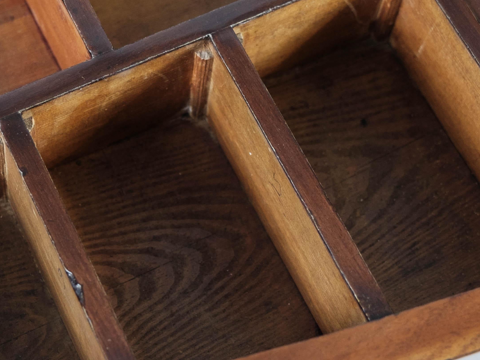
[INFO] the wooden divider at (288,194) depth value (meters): 0.63
